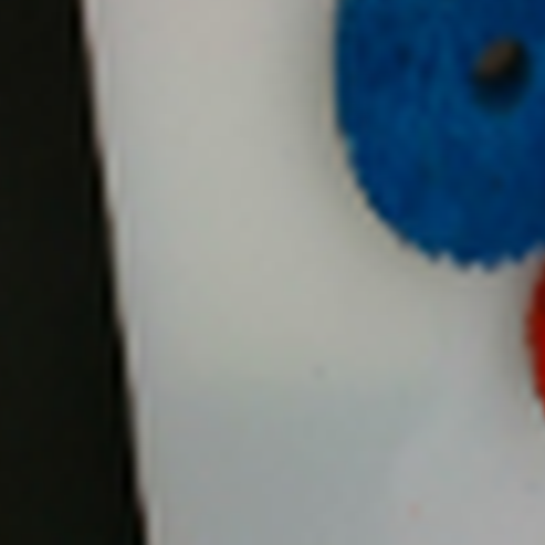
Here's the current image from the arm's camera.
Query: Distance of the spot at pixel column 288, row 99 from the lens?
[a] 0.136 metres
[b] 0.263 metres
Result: b
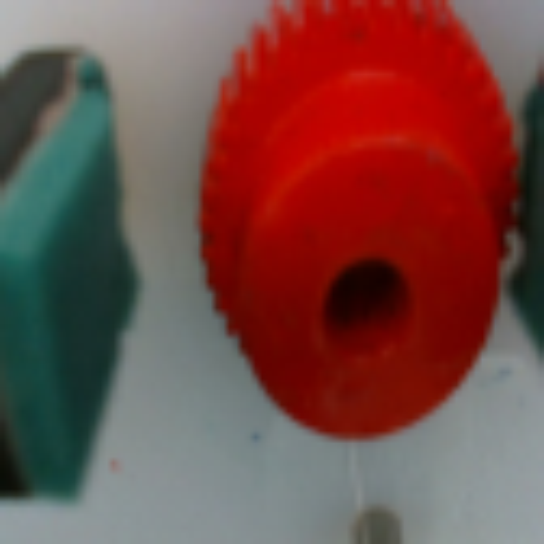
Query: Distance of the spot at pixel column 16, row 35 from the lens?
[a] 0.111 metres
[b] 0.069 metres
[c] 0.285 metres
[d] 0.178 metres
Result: d
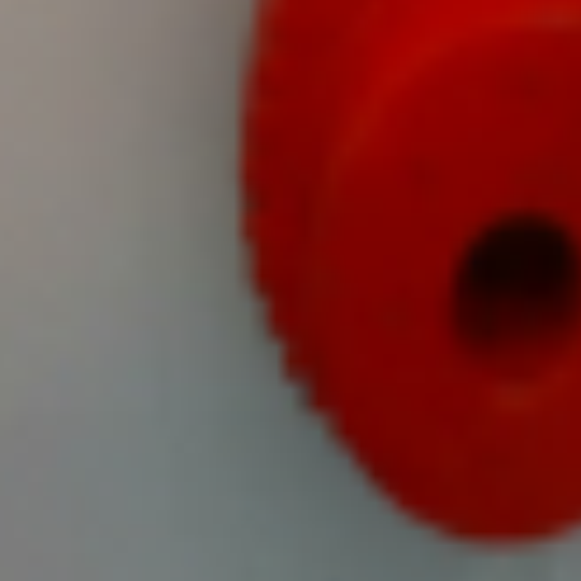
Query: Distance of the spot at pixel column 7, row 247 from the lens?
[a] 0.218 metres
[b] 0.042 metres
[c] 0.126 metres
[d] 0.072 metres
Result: a
